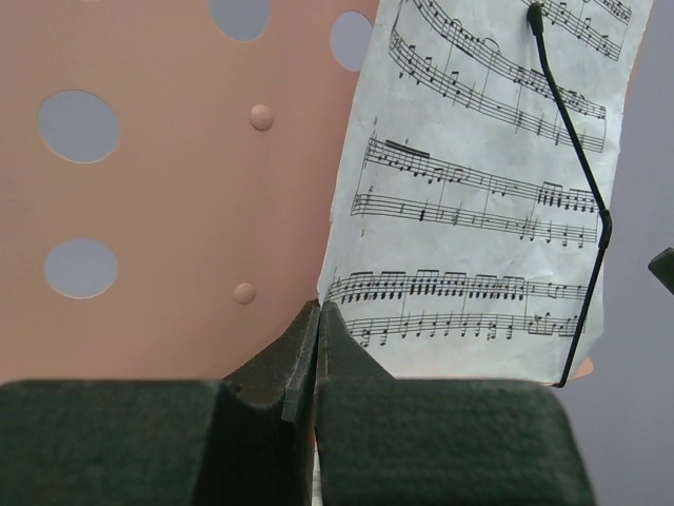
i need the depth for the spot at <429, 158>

175 mm

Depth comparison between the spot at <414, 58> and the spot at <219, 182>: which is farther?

The spot at <414, 58>

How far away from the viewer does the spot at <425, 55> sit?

161 mm

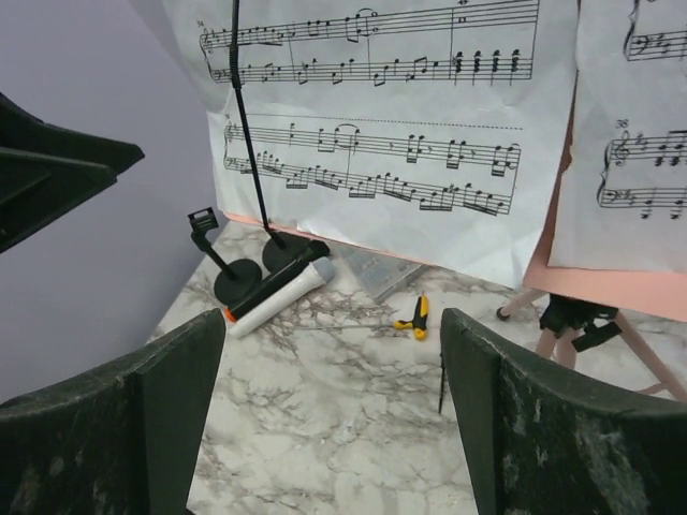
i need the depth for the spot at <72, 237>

779 mm

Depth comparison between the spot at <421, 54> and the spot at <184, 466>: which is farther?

The spot at <421, 54>

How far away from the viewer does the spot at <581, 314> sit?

328 mm

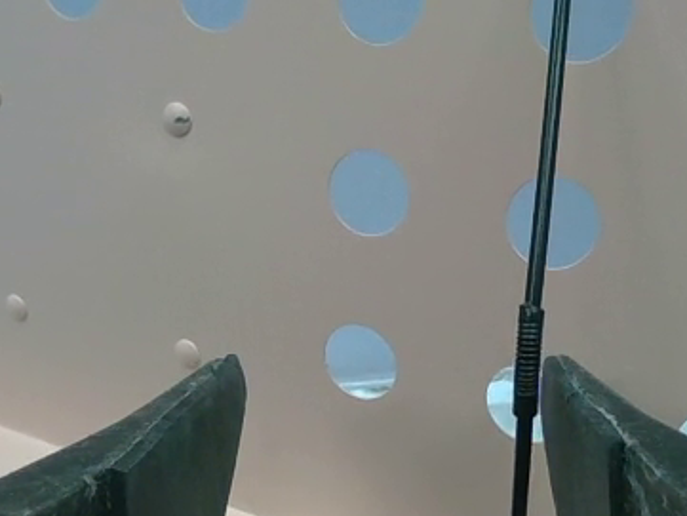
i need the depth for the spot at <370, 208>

177 mm

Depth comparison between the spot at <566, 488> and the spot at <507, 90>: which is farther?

The spot at <507, 90>

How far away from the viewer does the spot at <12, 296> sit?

240 mm

